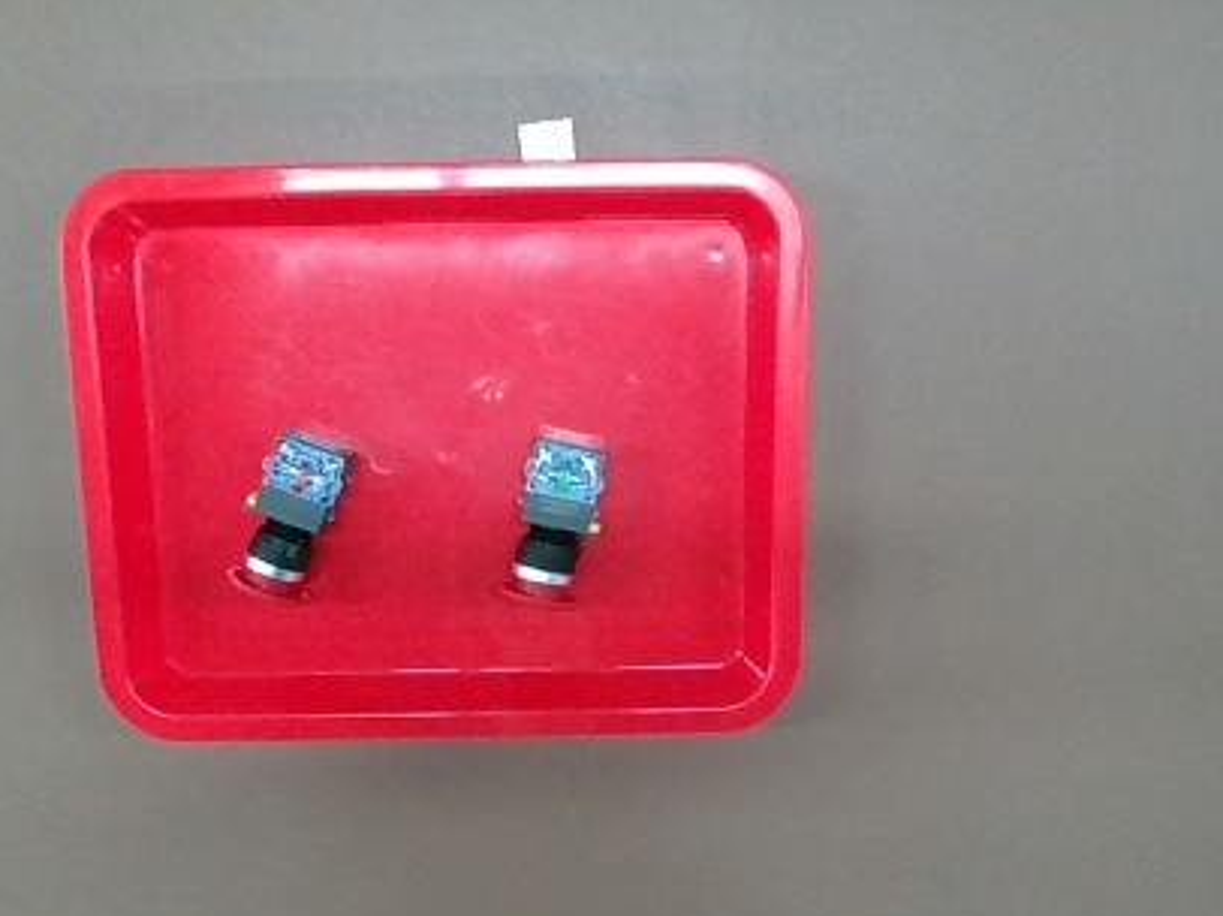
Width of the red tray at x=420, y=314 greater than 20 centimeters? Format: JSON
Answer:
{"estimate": true}
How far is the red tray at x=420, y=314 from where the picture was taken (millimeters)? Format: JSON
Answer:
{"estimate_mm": 545}
